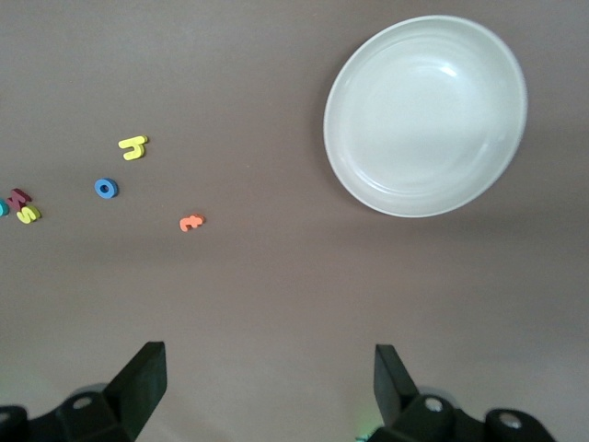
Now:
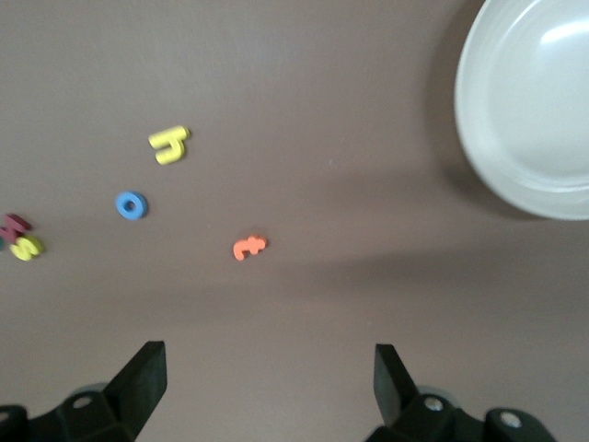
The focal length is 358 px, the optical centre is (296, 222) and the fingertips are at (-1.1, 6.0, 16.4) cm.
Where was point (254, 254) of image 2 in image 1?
[195, 228]
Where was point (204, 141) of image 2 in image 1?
[158, 145]
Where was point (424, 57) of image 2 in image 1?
[310, 96]
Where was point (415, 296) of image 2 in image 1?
[307, 263]
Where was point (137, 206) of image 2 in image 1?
[110, 189]
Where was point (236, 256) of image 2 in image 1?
[181, 228]
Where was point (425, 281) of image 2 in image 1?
[313, 252]
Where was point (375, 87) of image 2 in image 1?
[278, 115]
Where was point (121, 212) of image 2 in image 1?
[98, 192]
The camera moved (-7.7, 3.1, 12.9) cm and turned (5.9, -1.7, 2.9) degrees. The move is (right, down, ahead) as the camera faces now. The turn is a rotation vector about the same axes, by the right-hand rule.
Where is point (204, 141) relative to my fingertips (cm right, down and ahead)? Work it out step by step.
Match in image 1: (158, 145)
Lens distortion: small
With the camera's turn undone = (158, 145) rotated by (-5.9, 1.7, -2.9) degrees = (169, 190)
Parallax in y = 190 − 141 = 49 px
Pixels from centre = 190 − 222 = -32 px
Depth = (focal length × move down − pixels from centre × move ahead) ÷ parallax = (358 × 3.1 − (-32) × 12.9) ÷ 49 = (1109.8 − (-412.8)) ÷ 49 = 1522.6 ÷ 49 = 31.1 cm
Right of the camera = (x − centre x) × depth ÷ focal length = (204 − 296) × 31.1 ÷ 358 = -8.0 cm
Down from the camera = (y − centre y) × depth ÷ focal length = (141 − 222) × 31.1 ÷ 358 = -7.0 cm
From the fingertips = (right, down, depth) − fingertips = (-8.0, -7.0, 31.1) − (-1.1, 6.0, 16.4) = (-6.9, -13.0, 14.7) cm
Between the fingers? no
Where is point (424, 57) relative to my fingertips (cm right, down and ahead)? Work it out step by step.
Match in image 1: (310, 96)
Lens distortion: small
With the camera's turn undone = (310, 96) rotated by (-5.9, 1.7, -2.9) degrees = (315, 135)
Parallax in x = 315 − 424 = -109 px
Pixels from centre = 315 − 296 = 19 px
Depth = (focal length × move right − pixels from centre × move ahead) ÷ parallax = (358 × (-7.7) − 19 × 12.9) ÷ (-109) = (-2756.6 − 245.1) ÷ (-109) = -3001.7 ÷ (-109) = 27.5 cm
Right of the camera = (x − centre x) × depth ÷ focal length = (424 − 296) × 27.5 ÷ 358 = 9.8 cm
Down from the camera = (y − centre y) × depth ÷ focal length = (57 − 222) × 27.5 ÷ 358 = -12.7 cm
From the fingertips = (right, down, depth) − fingertips = (9.8, -12.7, 27.5) − (-1.1, 6.0, 16.4) = (10.9, -18.7, 11.1) cm
Between the fingers? no
